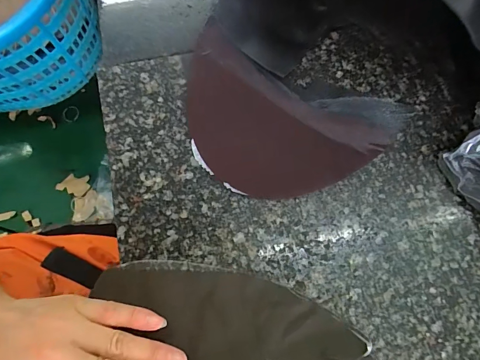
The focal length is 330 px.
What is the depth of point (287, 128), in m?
0.261
